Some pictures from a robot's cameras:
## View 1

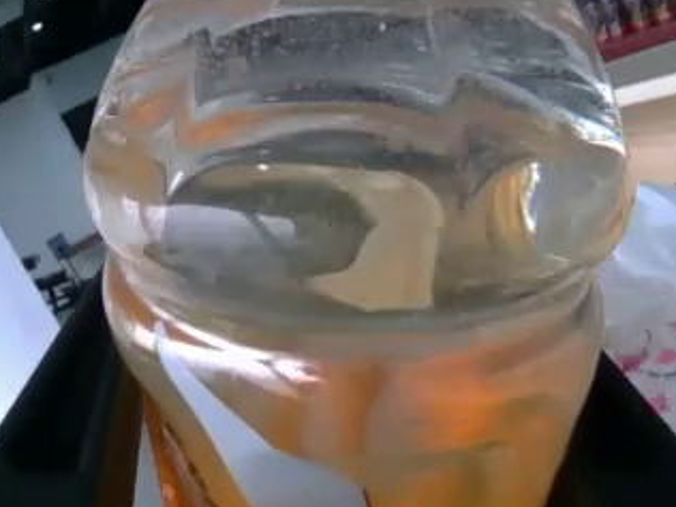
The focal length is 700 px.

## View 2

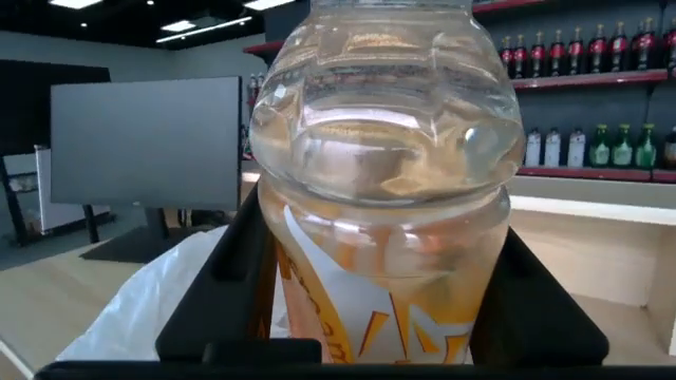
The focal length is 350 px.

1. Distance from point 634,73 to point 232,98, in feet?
roughly 5.5 feet
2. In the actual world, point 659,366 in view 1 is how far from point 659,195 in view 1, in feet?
roughly 0.4 feet
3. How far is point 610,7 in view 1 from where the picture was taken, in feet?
roughly 7.8 feet
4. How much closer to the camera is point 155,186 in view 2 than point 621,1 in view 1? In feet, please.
5.3 feet
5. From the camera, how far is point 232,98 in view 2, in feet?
roughly 2.3 feet
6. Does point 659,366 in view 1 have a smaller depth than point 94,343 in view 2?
no
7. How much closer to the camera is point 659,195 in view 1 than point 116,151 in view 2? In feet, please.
0.6 feet
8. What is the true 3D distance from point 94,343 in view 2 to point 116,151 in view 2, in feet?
roughly 1.9 feet
